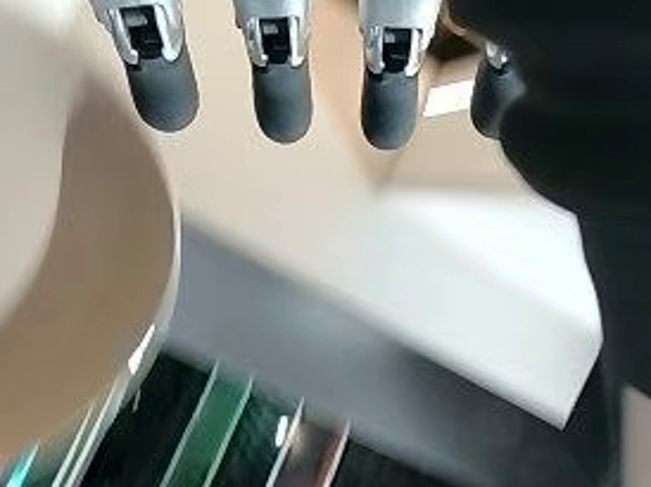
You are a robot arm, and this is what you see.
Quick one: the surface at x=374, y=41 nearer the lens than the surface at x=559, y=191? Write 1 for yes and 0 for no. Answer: 0
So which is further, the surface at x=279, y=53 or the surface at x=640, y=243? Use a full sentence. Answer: Out of the surface at x=279, y=53 and the surface at x=640, y=243, the one further from the camera is the surface at x=279, y=53.
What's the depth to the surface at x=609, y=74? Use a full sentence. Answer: The surface at x=609, y=74 lies at roughly 61 mm from the camera.
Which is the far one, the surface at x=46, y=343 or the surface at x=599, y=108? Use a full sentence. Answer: Ranking the surface at x=46, y=343 and the surface at x=599, y=108 by depth, the farther comes out as the surface at x=46, y=343.
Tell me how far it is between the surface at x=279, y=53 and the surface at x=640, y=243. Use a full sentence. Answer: A string stretched from the surface at x=279, y=53 to the surface at x=640, y=243 would measure 122 mm.
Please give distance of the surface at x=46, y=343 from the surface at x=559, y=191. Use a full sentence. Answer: In the real scene, the surface at x=46, y=343 and the surface at x=559, y=191 are separated by 272 mm, point to point.
